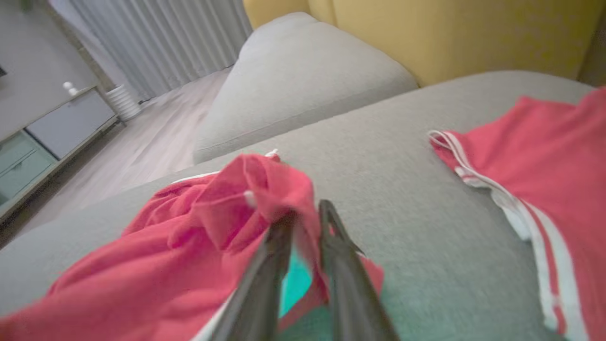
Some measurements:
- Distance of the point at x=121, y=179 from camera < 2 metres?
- yes
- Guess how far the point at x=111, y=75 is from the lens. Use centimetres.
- 276.0 centimetres
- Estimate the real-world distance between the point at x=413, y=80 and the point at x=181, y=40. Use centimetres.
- 357.4 centimetres
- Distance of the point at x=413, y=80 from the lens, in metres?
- 0.496 metres
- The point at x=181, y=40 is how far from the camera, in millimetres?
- 3013 millimetres
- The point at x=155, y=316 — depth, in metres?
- 0.151 metres
